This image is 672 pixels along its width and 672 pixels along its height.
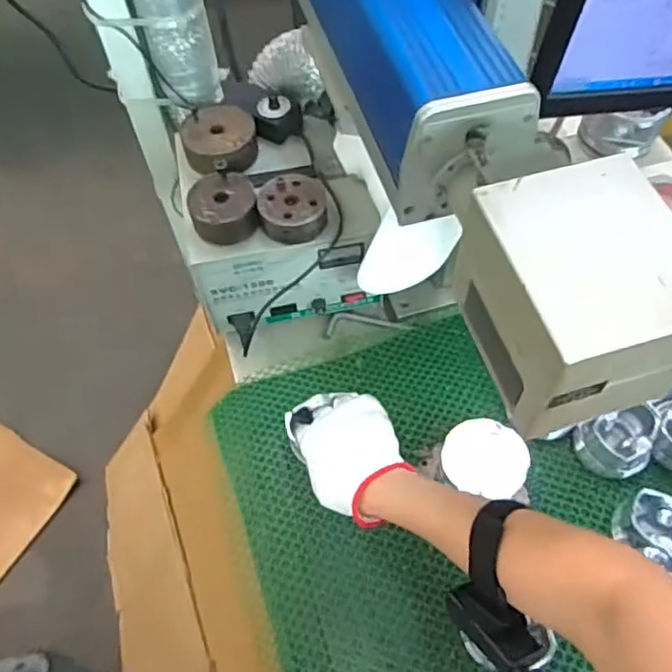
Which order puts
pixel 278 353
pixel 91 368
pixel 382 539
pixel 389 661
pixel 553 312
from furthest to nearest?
pixel 91 368 > pixel 278 353 > pixel 382 539 > pixel 389 661 > pixel 553 312

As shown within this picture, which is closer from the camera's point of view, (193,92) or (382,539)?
(382,539)

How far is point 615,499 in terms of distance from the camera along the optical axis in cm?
63.5

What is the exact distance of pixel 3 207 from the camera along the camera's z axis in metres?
1.732

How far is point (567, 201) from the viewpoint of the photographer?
328 mm

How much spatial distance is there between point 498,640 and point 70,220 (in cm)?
162.4

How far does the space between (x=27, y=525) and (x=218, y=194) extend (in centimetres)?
109.5

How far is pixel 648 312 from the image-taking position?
0.289 m

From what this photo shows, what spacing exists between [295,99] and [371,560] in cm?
53.6

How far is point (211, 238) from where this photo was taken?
0.654 m

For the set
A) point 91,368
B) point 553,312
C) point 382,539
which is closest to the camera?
point 553,312

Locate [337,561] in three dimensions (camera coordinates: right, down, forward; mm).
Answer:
(3, 222, 611)

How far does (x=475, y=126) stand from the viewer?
0.400 m

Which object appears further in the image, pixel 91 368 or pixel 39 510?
pixel 91 368

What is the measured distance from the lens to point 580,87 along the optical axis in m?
0.574

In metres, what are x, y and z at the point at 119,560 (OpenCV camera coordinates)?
(-0.440, 0.461, 1.306)

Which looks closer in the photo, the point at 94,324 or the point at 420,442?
the point at 420,442

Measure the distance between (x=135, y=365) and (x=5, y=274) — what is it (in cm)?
41.5

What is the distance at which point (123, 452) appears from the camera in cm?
134.1

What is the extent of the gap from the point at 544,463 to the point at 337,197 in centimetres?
36.5

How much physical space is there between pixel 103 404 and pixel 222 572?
0.858 metres

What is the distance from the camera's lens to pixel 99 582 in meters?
1.337

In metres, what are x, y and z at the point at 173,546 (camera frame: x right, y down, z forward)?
(-0.278, 0.367, 1.100)
